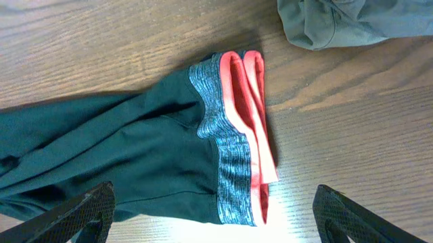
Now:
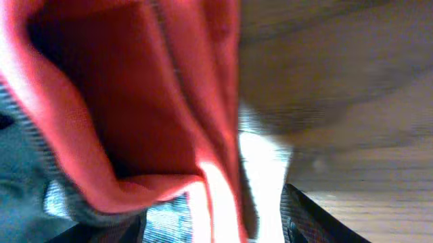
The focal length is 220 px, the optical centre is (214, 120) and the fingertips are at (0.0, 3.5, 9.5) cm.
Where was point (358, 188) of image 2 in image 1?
[309, 122]
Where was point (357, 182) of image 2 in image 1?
[308, 119]
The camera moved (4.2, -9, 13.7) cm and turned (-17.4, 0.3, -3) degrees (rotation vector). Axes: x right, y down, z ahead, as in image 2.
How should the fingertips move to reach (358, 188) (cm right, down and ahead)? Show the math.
Same point in image 1: (309, 122)
Lens distortion: small
With the camera's turn undone = (309, 122) rotated by (17.4, -0.3, 3) degrees = (313, 59)
Parallax in y = 59 - 188 = -129 px
Pixels from centre = 59 - 120 = -61 px
Depth = (focal length * move down - pixels from centre * move ahead) / parallax = (220 * (-9) - (-61) * 13.7) / (-129) = (-1980 - (-835.7)) / (-129) = -1144.3 / (-129) = 8.9 cm
Right of the camera = (x - centre x) * depth / focal length = (358 - 214) * 8.9 / 220 = 5.8 cm
Down from the camera = (y - centre y) * depth / focal length = (188 - 120) * 8.9 / 220 = 2.8 cm
Offset = (right, down, depth) - fingertips = (5.8, 2.8, 8.9) - (0.0, 3.5, 9.5) = (5.8, -0.7, -0.6) cm
Between the fingers? no
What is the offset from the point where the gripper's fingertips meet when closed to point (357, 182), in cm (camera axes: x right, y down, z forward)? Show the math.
Same point in image 1: (308, 119)
Lens distortion: small
With the camera's turn undone = (308, 119) rotated by (17.4, -0.3, 3) degrees = (313, 55)
Parallax in y = 55 - 182 = -127 px
Pixels from centre = 55 - 120 = -65 px
Depth = (focal length * move down - pixels from centre * move ahead) / parallax = (220 * (-9) - (-65) * 13.7) / (-127) = (-1980 - (-890.5)) / (-127) = -1089.5 / (-127) = 8.6 cm
Right of the camera = (x - centre x) * depth / focal length = (357 - 214) * 8.6 / 220 = 5.6 cm
Down from the camera = (y - centre y) * depth / focal length = (182 - 120) * 8.6 / 220 = 2.4 cm
Offset = (right, down, depth) - fingertips = (5.6, 2.4, 8.6) - (0.0, 3.5, 9.5) = (5.6, -1.1, -0.9) cm
Between the fingers? no
